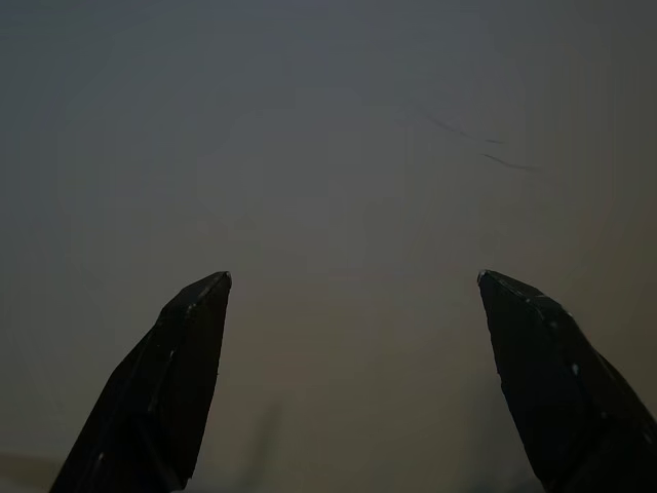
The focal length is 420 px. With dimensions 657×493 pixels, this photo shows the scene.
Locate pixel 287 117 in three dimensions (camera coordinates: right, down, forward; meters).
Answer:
(-0.022, -0.064, 0.215)

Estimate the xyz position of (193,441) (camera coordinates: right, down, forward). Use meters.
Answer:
(-0.028, 0.040, 0.085)

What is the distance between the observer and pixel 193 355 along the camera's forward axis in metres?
0.08

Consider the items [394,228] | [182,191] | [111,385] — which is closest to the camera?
[111,385]

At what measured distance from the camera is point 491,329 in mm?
110

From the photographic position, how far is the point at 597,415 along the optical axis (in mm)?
67

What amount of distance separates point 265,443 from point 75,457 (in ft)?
1.02

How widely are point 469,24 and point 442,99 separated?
0.04 meters

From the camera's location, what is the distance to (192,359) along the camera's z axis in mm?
83

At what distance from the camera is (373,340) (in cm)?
32.1

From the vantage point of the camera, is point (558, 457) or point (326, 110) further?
point (326, 110)

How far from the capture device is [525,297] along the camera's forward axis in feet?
0.30

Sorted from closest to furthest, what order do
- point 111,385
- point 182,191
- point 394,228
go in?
point 111,385
point 182,191
point 394,228

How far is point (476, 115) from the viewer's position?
24.6 cm

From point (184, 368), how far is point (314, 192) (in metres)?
0.17

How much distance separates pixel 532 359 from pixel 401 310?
230 mm

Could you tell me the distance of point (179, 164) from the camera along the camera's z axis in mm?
210

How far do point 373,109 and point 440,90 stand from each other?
0.04 metres

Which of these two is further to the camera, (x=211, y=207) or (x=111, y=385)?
(x=211, y=207)

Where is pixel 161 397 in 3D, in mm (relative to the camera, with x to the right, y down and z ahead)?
(-28, 25, 69)

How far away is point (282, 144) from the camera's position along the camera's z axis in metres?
0.22

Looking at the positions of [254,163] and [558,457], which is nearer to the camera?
[558,457]
